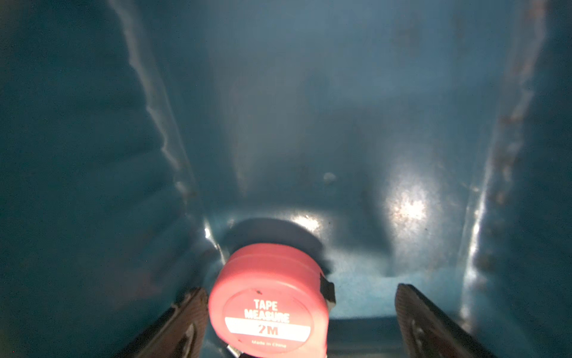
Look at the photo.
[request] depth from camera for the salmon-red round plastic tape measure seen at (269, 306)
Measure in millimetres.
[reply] 88 millimetres
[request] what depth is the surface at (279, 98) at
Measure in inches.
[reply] 3 inches
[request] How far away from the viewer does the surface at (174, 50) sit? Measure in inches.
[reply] 3 inches
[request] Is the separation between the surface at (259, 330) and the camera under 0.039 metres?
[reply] Nope
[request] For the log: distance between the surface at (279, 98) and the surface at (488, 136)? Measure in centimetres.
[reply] 8 centimetres
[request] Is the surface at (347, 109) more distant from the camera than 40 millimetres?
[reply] Yep
